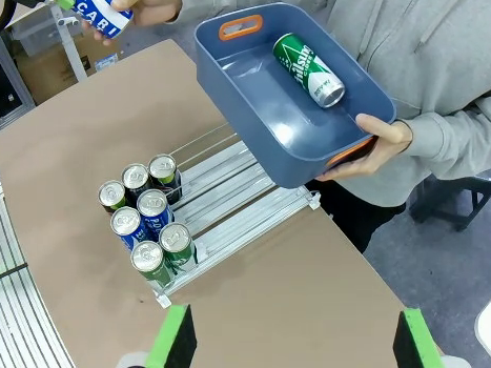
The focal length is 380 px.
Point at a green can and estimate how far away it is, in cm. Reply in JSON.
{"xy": [292, 52], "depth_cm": 56.3}
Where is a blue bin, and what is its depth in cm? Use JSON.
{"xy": [250, 81], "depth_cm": 59.1}
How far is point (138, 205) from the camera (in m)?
0.599
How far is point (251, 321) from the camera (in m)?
0.675
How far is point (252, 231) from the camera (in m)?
0.747
